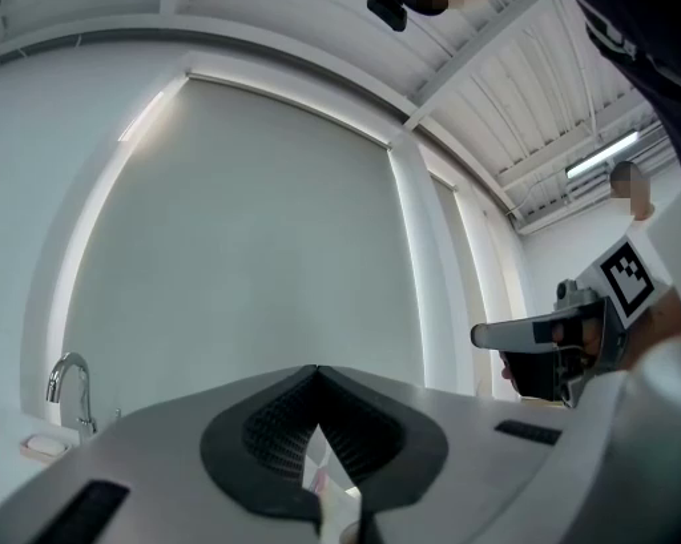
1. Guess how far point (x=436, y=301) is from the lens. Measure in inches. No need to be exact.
About 44 in from the camera.
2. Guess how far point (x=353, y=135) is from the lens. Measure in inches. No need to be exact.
About 54 in from the camera.
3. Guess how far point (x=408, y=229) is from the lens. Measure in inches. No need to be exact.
About 52 in from the camera.
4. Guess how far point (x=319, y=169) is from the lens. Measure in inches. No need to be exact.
About 41 in from the camera.
